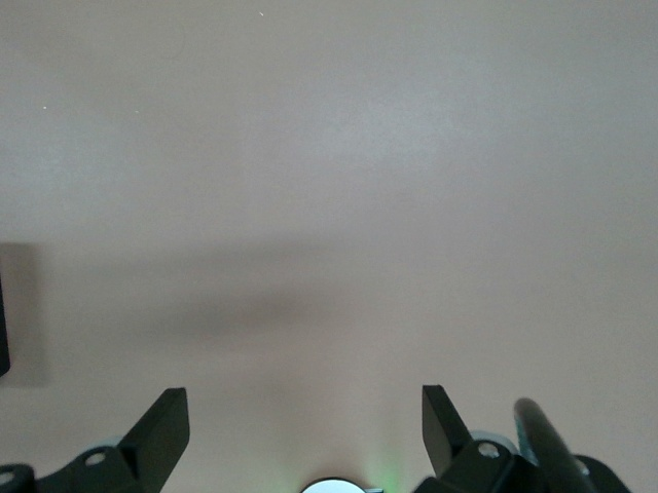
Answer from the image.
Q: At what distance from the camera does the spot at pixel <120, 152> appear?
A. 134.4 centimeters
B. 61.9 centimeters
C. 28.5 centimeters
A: B. 61.9 centimeters
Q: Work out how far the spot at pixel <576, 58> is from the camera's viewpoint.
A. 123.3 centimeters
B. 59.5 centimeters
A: B. 59.5 centimeters
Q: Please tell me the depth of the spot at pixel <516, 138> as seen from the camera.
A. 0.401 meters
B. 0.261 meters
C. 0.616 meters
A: C. 0.616 meters
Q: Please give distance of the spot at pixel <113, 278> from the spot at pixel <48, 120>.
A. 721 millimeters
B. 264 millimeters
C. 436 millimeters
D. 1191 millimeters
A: B. 264 millimeters
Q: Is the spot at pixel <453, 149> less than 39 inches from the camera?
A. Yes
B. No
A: A. Yes
